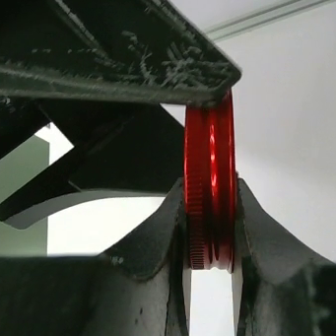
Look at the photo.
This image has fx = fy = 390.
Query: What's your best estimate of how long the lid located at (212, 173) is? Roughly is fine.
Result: about 46 mm
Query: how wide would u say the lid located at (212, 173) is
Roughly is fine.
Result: about 14 mm
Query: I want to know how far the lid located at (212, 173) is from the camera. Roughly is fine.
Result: about 101 mm
